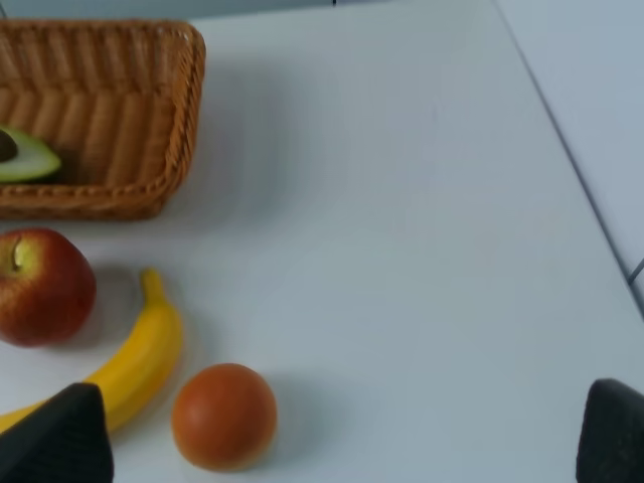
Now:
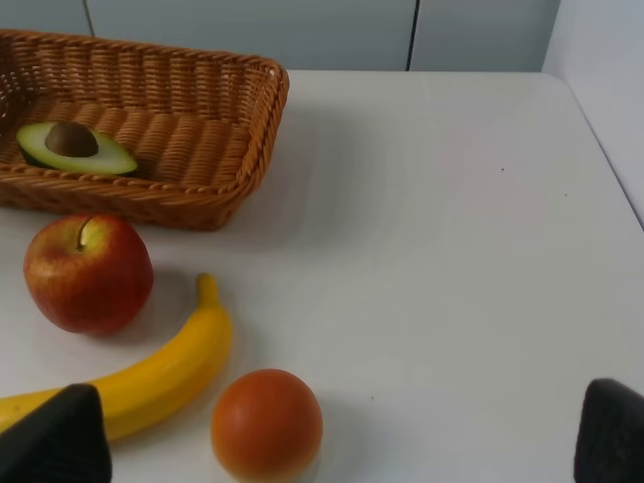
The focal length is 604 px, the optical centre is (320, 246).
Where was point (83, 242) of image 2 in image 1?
[17, 262]
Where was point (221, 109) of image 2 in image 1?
[140, 80]
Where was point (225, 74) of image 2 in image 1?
[138, 44]
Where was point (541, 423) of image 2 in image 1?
[478, 371]
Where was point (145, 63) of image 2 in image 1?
[51, 41]
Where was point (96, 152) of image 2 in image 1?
[16, 154]
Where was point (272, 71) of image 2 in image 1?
[186, 36]
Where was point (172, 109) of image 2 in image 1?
[88, 87]
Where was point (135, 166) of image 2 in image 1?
[59, 163]
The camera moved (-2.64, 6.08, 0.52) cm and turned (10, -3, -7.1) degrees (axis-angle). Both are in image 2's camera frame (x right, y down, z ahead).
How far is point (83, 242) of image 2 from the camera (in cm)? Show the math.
Match in image 1: (17, 262)
Lens distortion: small
Corrected for the turn = (17, 262) rotated by (-10, 3, 7.1) degrees = (45, 331)
Disparity in y = 331 - 242 = 89 px
Pixels from centre = 331 - 246 = 85 px
Depth = (focal length · move down - pixels from centre · move ahead) / disparity = (604 · 6.08 - 85 · 0.52) / 89 = (3672.32 - 44.2) / 89 = 3628.12 / 89 = 40.8 cm
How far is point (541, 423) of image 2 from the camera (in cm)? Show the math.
Match in image 1: (478, 371)
Lens distortion: small
Corrected for the turn = (478, 371) rotated by (-10, 3, 7.1) degrees = (498, 511)
Disparity in y = 511 - 423 = 88 px
Pixels from centre = 511 - 246 = 265 px
Depth = (focal length · move down - pixels from centre · move ahead) / disparity = (604 · 6.08 - 265 · 0.52) / 88 = (3672.32 - 137.8) / 88 = 3534.52 / 88 = 40.2 cm
